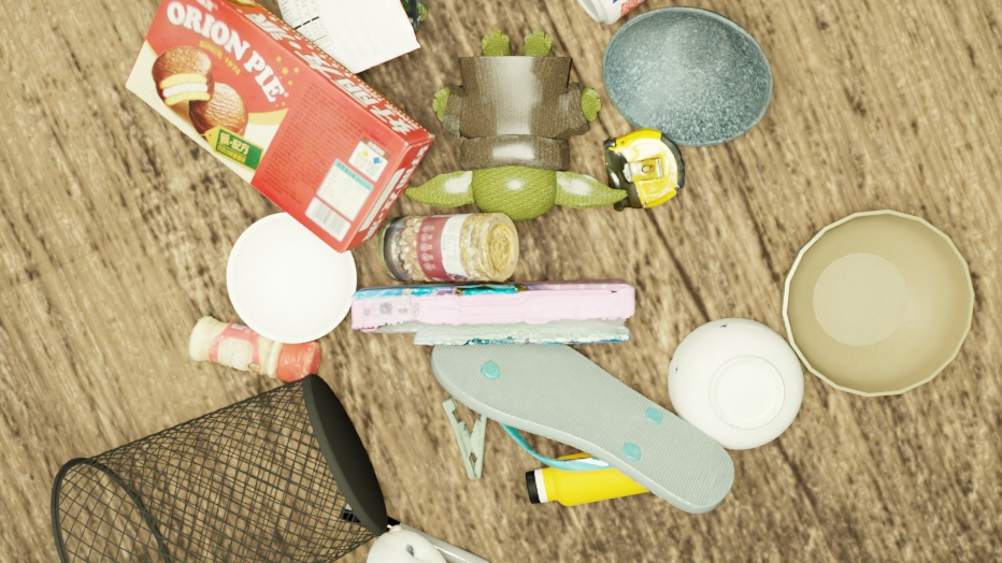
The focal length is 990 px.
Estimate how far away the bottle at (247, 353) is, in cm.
85.8
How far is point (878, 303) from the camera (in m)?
0.798
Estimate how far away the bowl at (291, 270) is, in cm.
85.0
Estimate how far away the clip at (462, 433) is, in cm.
86.6
